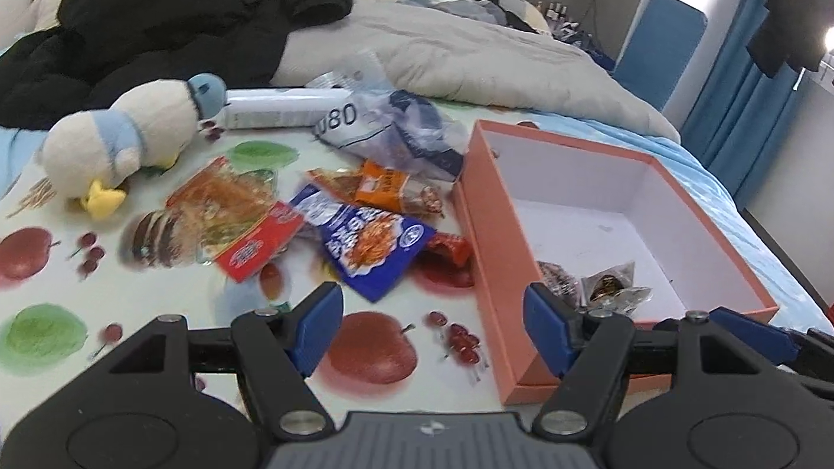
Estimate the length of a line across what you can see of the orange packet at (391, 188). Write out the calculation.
Physical span ≈ 10.3 cm
Edge pixels: (361, 181), (441, 201)
Span in the image = √((441 − 361)² + (201 − 181)²) = 82 px
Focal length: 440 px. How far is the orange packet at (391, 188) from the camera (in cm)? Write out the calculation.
Distance from the camera = focal length × physical span ÷ span in the image = 440 × 10.3 ÷ 82 = 55.3 cm
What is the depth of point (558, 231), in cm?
60.6
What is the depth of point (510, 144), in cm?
59.0
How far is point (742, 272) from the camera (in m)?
0.423
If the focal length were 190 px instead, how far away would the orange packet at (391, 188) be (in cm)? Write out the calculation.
Distance from the camera = focal length × physical span ÷ span in the image = 190 × 10.3 ÷ 82 = 23.9 cm
